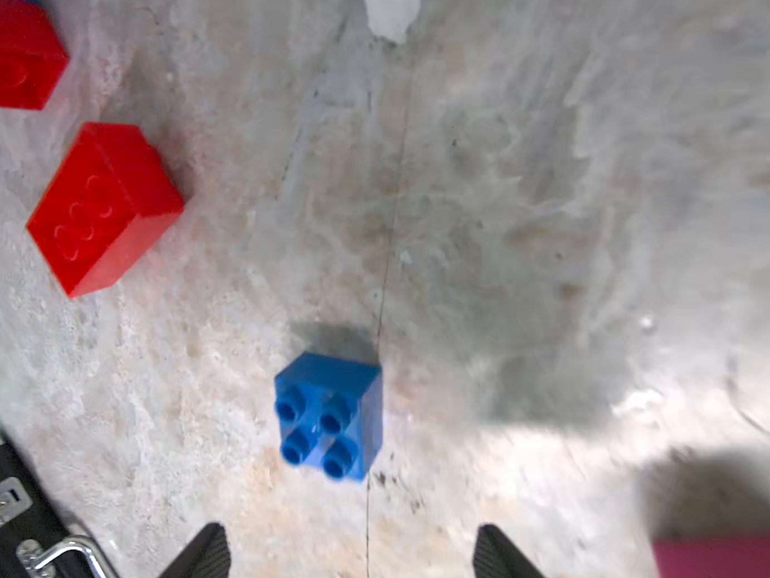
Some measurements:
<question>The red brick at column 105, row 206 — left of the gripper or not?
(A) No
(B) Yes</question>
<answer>(B)</answer>
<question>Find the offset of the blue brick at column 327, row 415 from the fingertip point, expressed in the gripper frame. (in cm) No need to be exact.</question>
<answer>Left by 1 cm, up by 1 cm, forward by 3 cm.</answer>
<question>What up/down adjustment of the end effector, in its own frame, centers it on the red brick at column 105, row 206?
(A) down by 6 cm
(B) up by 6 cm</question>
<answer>(B)</answer>
